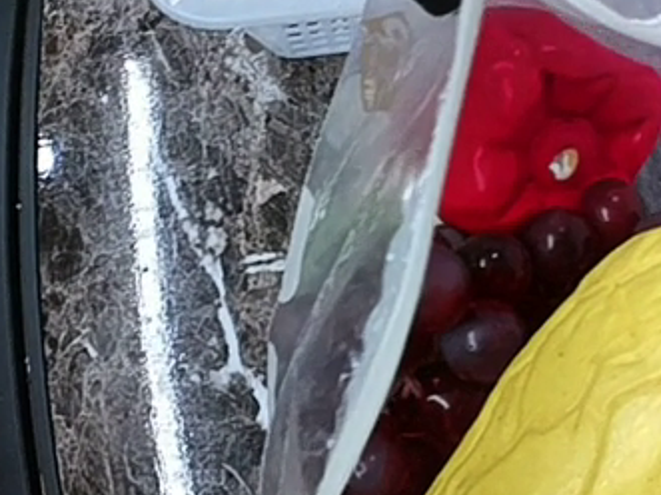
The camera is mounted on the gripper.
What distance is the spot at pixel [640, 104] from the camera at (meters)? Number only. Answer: 0.18
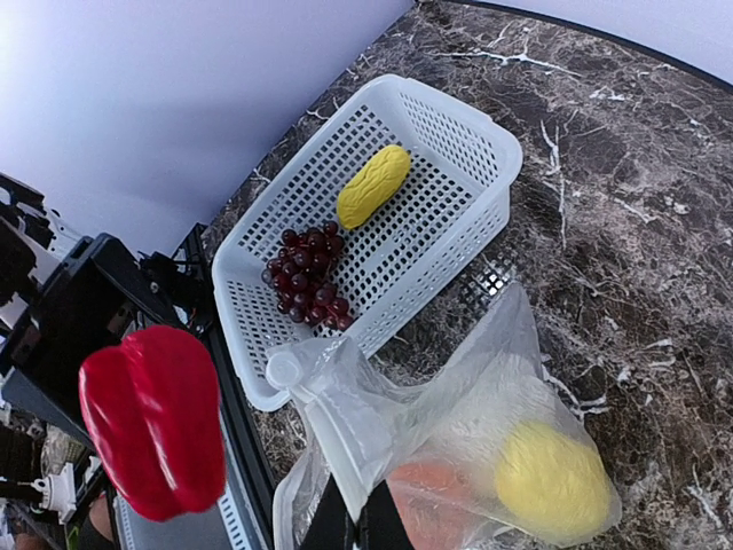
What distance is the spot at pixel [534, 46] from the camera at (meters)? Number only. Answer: 0.45
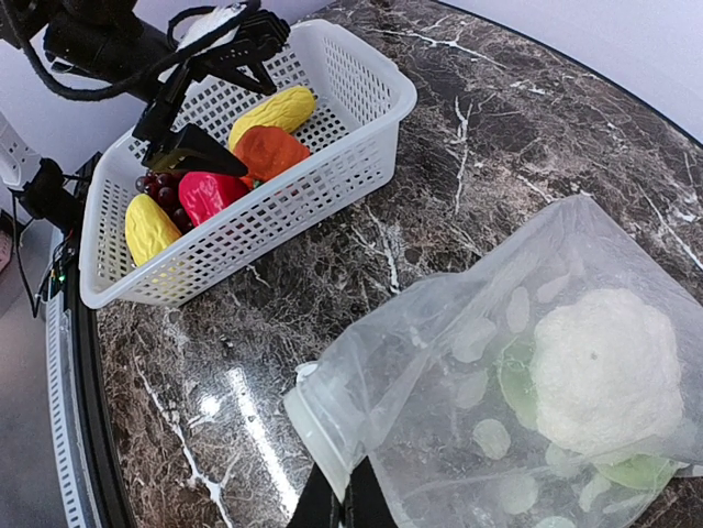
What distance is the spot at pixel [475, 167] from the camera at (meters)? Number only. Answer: 0.34
